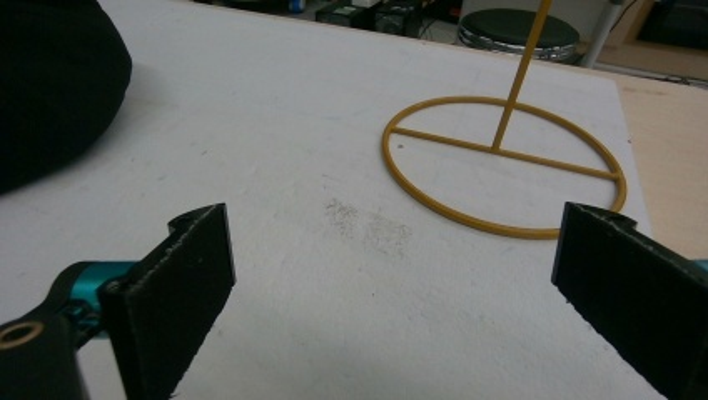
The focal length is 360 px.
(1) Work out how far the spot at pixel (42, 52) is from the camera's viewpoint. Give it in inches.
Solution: 8.6 in
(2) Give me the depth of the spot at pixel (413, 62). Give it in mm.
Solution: 373 mm
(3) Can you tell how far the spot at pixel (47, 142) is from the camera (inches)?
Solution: 8.4 in
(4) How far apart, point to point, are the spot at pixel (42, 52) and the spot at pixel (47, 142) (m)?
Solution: 0.057 m
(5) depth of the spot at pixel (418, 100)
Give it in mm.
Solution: 308 mm
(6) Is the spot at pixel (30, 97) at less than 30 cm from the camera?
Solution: Yes
